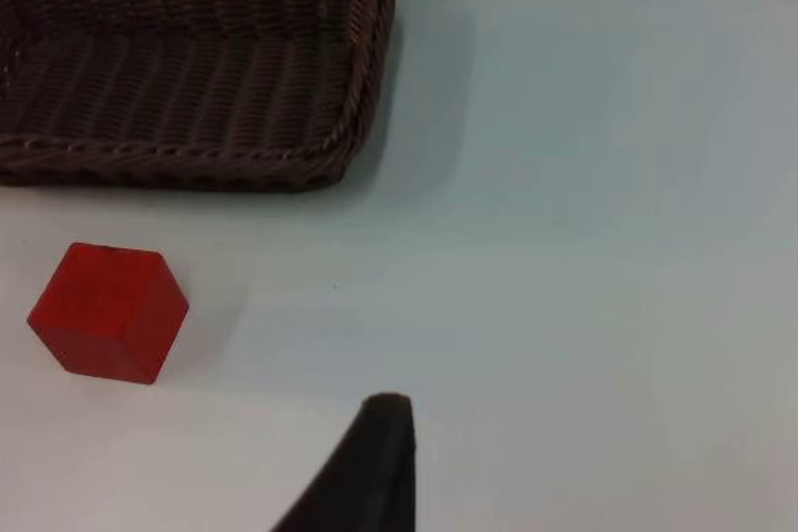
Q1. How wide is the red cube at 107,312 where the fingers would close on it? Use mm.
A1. around 65 mm

